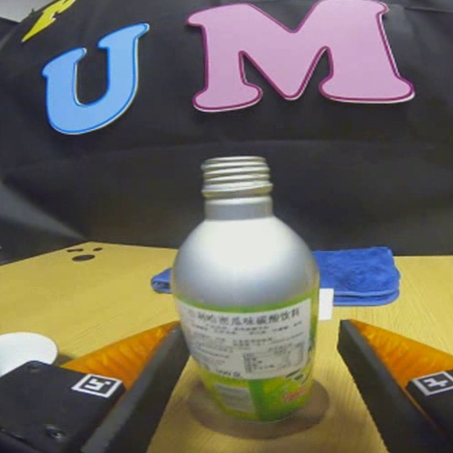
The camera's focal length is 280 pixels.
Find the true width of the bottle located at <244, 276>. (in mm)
About 62 mm.
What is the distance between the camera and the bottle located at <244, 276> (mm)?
About 100 mm.
